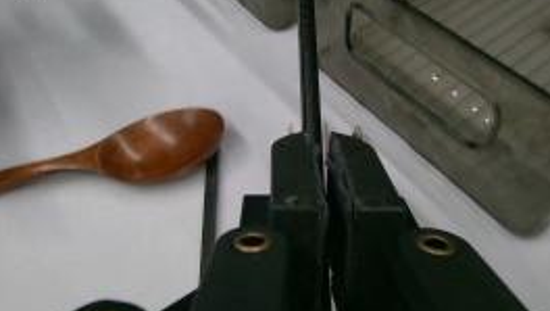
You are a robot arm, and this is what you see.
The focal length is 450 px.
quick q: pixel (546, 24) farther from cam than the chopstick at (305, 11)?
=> yep
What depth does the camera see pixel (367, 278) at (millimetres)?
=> 76 mm
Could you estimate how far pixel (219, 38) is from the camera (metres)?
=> 0.284 m
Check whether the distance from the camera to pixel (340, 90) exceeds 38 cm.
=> nope
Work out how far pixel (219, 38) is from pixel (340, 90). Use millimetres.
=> 88 mm
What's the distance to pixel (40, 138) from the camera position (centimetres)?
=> 24.9 cm
